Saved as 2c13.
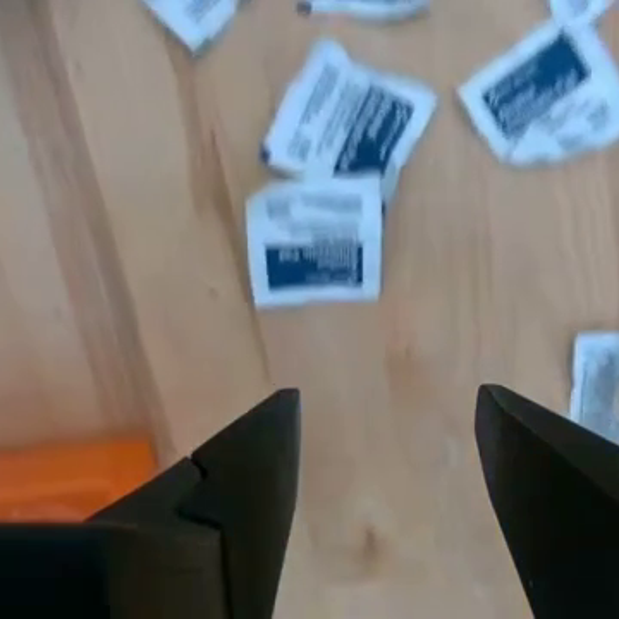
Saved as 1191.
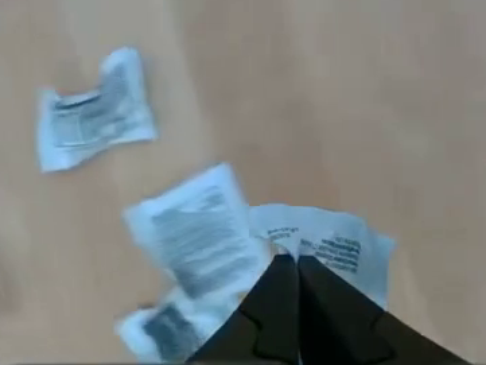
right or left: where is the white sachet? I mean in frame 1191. left
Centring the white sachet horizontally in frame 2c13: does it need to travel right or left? left
